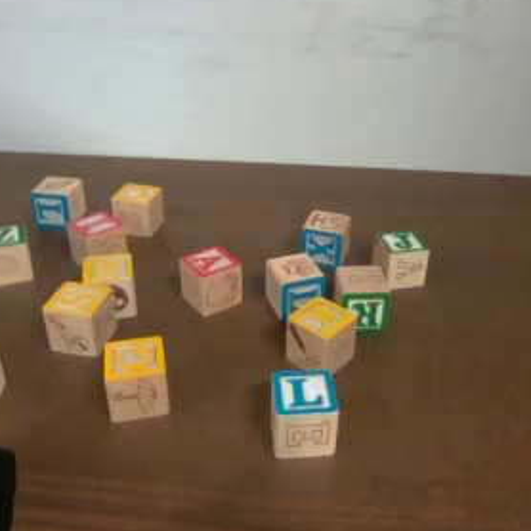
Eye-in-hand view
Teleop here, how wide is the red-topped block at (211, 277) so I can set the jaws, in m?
~0.041 m
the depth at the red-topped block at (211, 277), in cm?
~40.0 cm
